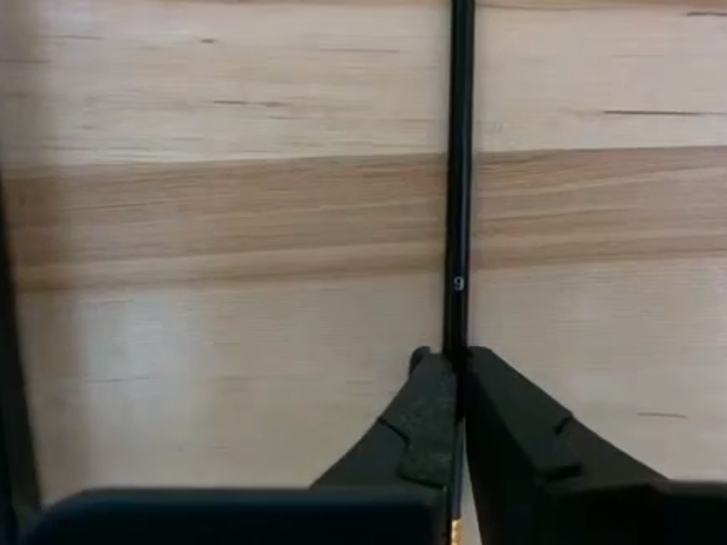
**Please compute the straight-line distance between the surface at [348, 116] and the thin black paintbrush @ [457, 174]. (Unit: cm) Reply in plain English.**
I get 2.5 cm.

**What depth would a depth sensor at the camera report for the thin black paintbrush @ [457, 174]? (Unit: cm) Reply in plain English.**
Close to 10.7 cm.

**Could you estimate how far the surface at [623, 77] is from the camera? (Unit: cm) Reply in plain English.**
Close to 10.1 cm.

